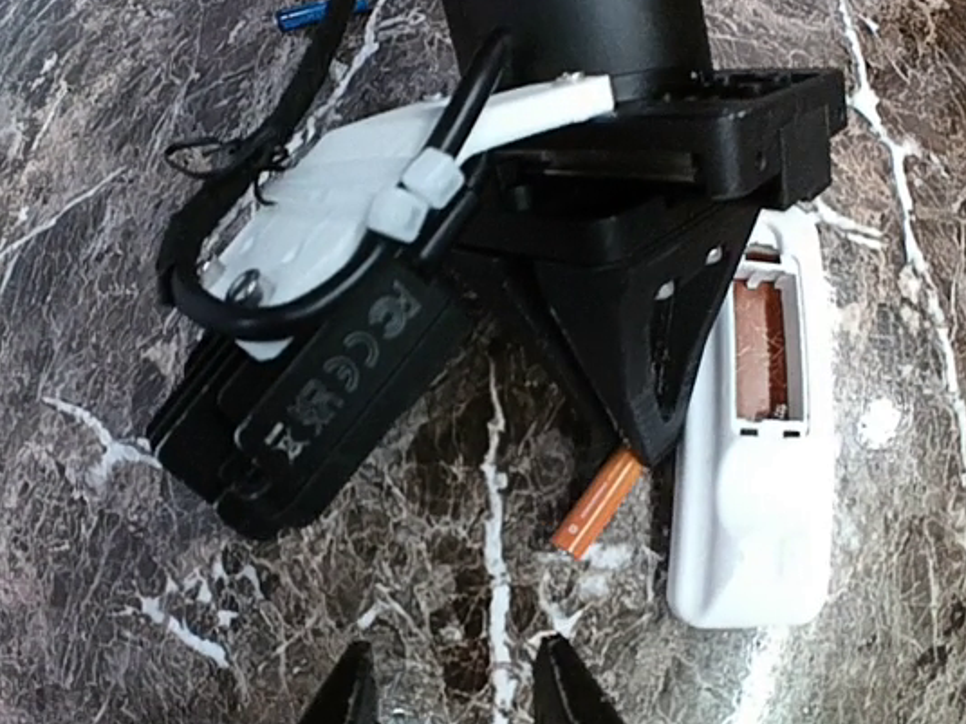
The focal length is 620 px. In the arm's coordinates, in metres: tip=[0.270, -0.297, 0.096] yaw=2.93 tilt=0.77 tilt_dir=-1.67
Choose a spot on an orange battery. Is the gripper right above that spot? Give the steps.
Orange battery: pixel (593, 513)
Going straight down, the gripper lands at: (491, 614)
Error right in the picture ≈ 0.031 m
Error up in the picture ≈ 0.029 m
Picture right, in the arm's axes = (cos(yaw), sin(yaw)) = (cos(2.93), sin(2.93)) = (-0.978, 0.210)
Picture up, in the arm's axes = (-sin(yaw), cos(yaw)) = (-0.210, -0.978)
Move = error right × picture right + error up × picture up = 0.031 × (-0.978, 0.210) + 0.029 × (-0.210, -0.978) = (-0.036, -0.022) m
New position = tip + move = (0.270, -0.297) + (-0.036, -0.022) = (0.234, -0.319) m
Distance to move = √((-0.036)² + (-0.022)²) = 0.042 m
Lined up (within 0.02 m)? 0.042 ≥ 0.02, so no
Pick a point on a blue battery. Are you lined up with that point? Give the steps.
Blue battery: pixel (291, 18)
Going straight down, the gripper lands at: (491, 614)
Error right in the picture ≈ -0.079 m
Error up in the picture ≈ 0.242 m
Picture right, in the arm's axes = (cos(yaw), sin(yaw)) = (cos(2.93), sin(2.93)) = (-0.978, 0.210)
Picture up, in the arm's axes = (-sin(yaw), cos(yaw)) = (-0.210, -0.978)
Move = error right × picture right + error up × picture up = -0.079 × (-0.978, 0.210) + 0.242 × (-0.210, -0.978) = (0.026, -0.253) m
New position = tip + move = (0.270, -0.297) + (0.026, -0.253) = (0.296, -0.550) m
Distance to move = √(0.026² + (-0.253)²) = 0.254 m
Lined up (within 0.02 m)? 0.254 ≥ 0.02, so no
